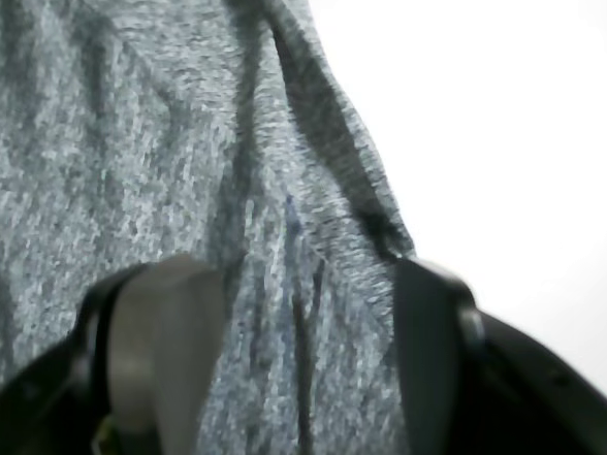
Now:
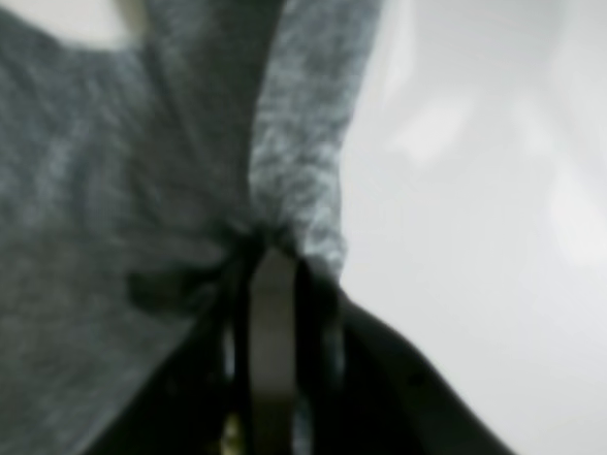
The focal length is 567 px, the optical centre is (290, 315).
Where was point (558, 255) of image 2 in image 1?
out of view
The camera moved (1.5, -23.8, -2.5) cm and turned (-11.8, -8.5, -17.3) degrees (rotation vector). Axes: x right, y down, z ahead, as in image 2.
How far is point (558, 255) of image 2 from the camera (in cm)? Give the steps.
Same point in image 1: out of view, so can't triangulate
Depth ≈ 20.1 cm
